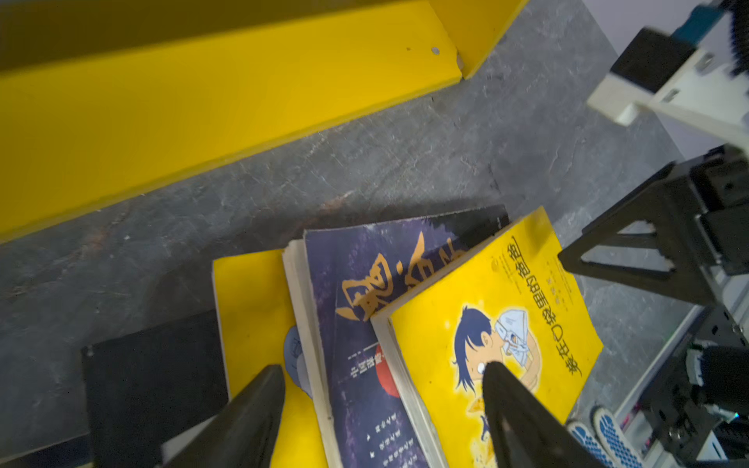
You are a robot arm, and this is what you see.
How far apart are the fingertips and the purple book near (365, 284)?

The distance from the fingertips to the purple book near (365, 284) is 2.8 in.

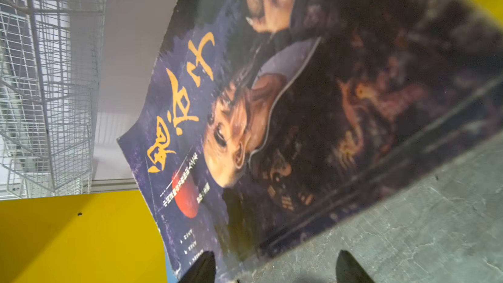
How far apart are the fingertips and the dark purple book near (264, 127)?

The distance from the fingertips to the dark purple book near (264, 127) is 2.3 in.

